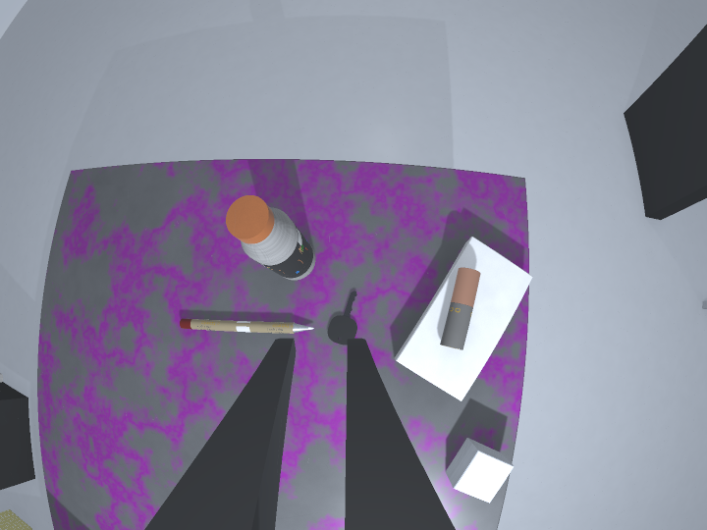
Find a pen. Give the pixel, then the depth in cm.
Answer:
[243,326], 33.0 cm

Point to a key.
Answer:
(344, 324)

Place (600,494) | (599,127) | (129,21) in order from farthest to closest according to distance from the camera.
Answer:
(129,21), (599,127), (600,494)

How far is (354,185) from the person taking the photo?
1.185 feet

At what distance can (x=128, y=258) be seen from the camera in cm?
36.6

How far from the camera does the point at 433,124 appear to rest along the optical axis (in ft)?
3.948

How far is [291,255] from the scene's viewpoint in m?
0.268

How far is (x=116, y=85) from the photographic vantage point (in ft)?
4.570

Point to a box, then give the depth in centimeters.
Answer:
(483, 327), 29.9 centimeters

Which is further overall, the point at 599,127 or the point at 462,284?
the point at 599,127

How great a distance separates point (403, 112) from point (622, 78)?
4.023 feet

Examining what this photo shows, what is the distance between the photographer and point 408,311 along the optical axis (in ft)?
1.094

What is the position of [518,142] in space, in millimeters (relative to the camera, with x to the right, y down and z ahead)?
(630, -466, 1169)

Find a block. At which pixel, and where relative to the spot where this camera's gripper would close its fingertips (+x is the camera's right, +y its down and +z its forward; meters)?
(478, 470), offset (0.121, 0.160, 0.160)

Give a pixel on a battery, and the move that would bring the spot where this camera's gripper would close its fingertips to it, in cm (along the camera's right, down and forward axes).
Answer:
[461,308], offset (10.0, 1.4, 18.4)

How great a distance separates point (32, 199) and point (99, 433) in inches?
72.05

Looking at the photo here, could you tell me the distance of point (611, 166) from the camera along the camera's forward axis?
44.44 inches

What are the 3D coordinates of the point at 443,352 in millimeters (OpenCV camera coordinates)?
(80, 79, 298)

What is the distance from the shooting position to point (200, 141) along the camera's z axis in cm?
126.2

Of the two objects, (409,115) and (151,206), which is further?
(409,115)

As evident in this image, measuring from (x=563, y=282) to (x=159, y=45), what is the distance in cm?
220.4

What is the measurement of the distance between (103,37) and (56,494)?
8.185ft

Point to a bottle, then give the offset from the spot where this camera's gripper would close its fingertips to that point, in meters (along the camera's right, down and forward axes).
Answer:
(270, 238), offset (-0.047, -0.042, 0.132)
